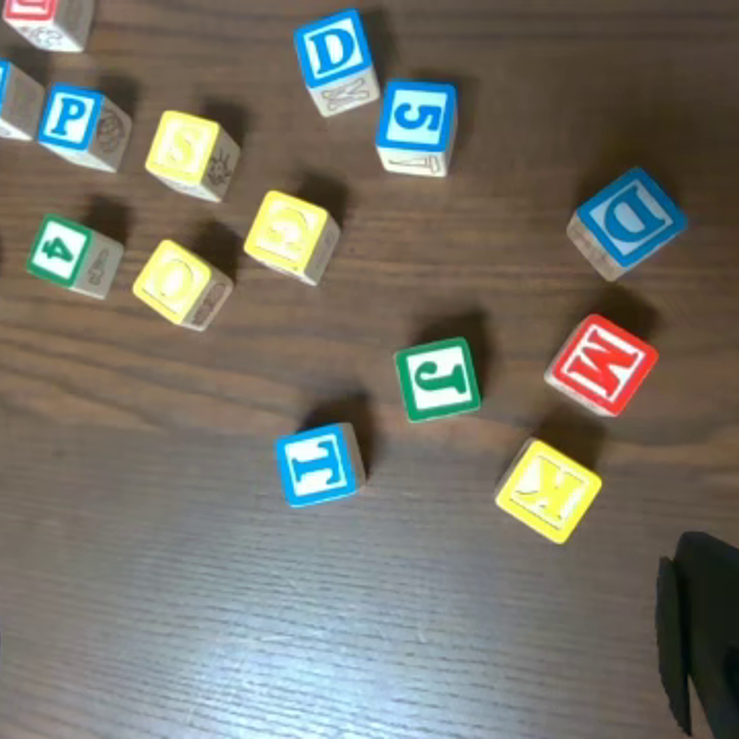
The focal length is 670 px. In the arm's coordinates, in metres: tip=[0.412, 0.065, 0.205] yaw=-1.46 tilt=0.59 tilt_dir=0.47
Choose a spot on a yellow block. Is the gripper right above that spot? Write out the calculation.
Yellow block: at (549, 489)
Going straight down, the gripper lands at: (418, 501)
Offset right in the image ~ 0.053 m
Offset up in the image ~ 0.007 m
Image right, in the arm's axes = (cos(yaw), sin(yaw)) = (cos(-1.46), sin(-1.46)) = (0.111, -0.994)
Image up, in the arm's axes = (-sin(yaw), cos(yaw)) = (0.994, 0.111)
Move = offset right * image right + offset up * image up = 0.053 * (0.111, -0.994) + 0.007 * (0.994, 0.111) = (0.013, -0.052) m
New position = tip + move = (0.412, 0.065) + (0.013, -0.052) = (0.425, 0.013) m
Distance to move = sqrt(0.013**2 + (-0.052)**2) = 0.054 m
Lined up (within 0.02 m)? 0.054 >= 0.02, so no
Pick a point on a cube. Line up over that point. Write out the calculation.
Cube: at (417, 126)
Going straight down, the gripper lands at: (418, 501)
Offset right in the image ~ 0.006 m
Offset up in the image ~ 0.158 m
Image right, in the arm's axes = (cos(yaw), sin(yaw)) = (cos(-1.46), sin(-1.46)) = (0.111, -0.994)
Image up, in the arm's axes = (-sin(yaw), cos(yaw)) = (0.994, 0.111)
Move = offset right * image right + offset up * image up = 0.006 * (0.111, -0.994) + 0.158 * (0.994, 0.111) = (0.158, 0.012) m
New position = tip + move = (0.412, 0.065) + (0.158, 0.012) = (0.570, 0.077) m
Distance to move = sqrt(0.158**2 + 0.012**2) = 0.158 m
Already lined up (within 0.02 m)? 0.158 >= 0.02, so no
